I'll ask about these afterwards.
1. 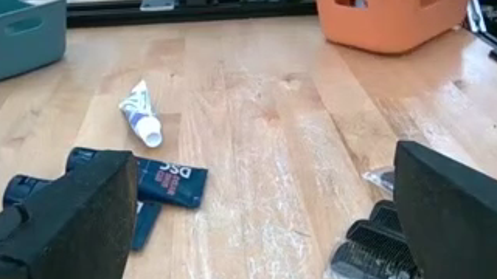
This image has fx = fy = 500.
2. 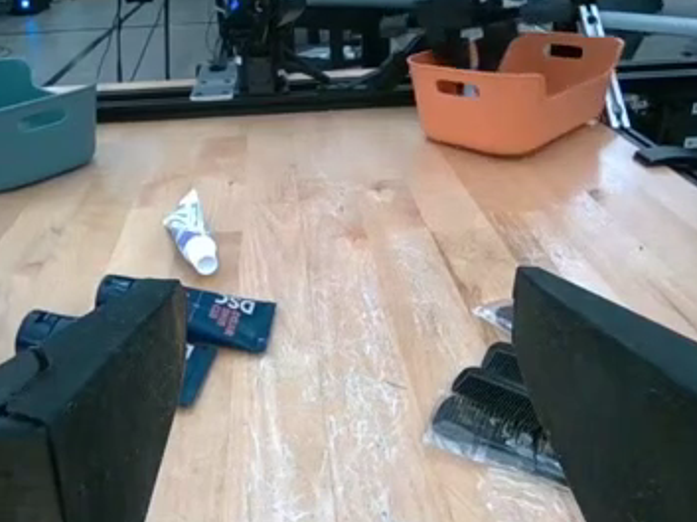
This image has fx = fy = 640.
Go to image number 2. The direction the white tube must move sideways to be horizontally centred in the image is right.
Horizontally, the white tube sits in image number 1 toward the left.
